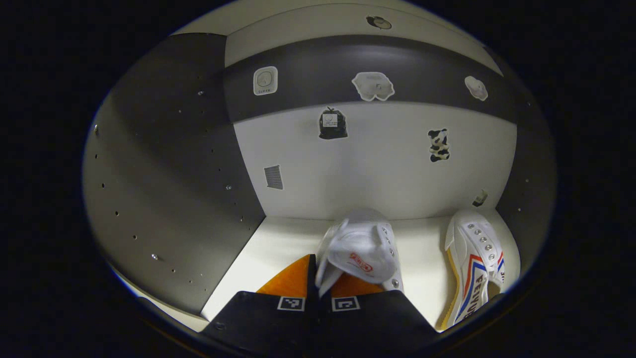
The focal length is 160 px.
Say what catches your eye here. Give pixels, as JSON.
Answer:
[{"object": "grey side wall", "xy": [169, 188]}, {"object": "white shoe", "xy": [360, 248]}]

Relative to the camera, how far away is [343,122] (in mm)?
176

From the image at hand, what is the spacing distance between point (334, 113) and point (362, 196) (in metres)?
0.141

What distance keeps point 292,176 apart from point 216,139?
128 mm

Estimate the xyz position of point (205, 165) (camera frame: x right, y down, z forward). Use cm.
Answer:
(-14.0, -2.0, 16.3)

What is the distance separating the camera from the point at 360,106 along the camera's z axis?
0.529ft

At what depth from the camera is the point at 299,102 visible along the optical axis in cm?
17.1

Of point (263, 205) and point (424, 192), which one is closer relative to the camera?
point (424, 192)

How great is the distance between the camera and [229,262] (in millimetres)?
184

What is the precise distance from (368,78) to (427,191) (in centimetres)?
19.8

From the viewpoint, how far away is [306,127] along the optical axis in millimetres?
189

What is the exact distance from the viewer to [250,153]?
0.227 metres

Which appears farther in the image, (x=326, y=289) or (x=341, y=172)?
(x=341, y=172)

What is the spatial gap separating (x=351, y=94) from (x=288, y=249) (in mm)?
273

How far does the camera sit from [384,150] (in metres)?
0.186

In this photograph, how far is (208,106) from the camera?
15.2cm

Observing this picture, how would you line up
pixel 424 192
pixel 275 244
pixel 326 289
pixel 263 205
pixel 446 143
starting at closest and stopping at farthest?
pixel 326 289 → pixel 446 143 → pixel 424 192 → pixel 275 244 → pixel 263 205

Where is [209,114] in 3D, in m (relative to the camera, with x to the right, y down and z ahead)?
(-0.142, -0.098, 0.156)
